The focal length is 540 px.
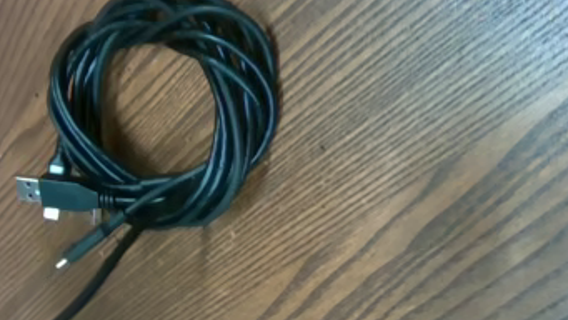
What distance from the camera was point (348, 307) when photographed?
0.241 metres

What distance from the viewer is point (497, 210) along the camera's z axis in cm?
20.0

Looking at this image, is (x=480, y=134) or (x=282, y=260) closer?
(x=480, y=134)

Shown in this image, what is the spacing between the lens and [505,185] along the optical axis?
0.646 ft

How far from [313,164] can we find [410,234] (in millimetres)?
52

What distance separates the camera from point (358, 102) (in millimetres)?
223

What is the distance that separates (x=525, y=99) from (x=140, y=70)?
0.598 feet

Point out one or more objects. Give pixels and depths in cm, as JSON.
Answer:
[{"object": "coil", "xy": [162, 107], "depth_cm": 27.7}]

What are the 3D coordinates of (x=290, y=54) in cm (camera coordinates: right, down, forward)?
(0.4, -4.4, 23.5)

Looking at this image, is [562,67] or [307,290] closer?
[562,67]

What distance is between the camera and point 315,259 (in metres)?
0.246

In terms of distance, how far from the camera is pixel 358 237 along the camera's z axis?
0.764ft

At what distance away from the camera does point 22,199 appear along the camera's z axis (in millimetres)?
346

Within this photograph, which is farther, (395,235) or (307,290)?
(307,290)

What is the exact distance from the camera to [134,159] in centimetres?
29.3

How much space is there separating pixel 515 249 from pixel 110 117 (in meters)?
0.211

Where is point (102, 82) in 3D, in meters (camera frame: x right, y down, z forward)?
(-0.091, -0.039, 0.289)

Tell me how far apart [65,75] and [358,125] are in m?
0.154
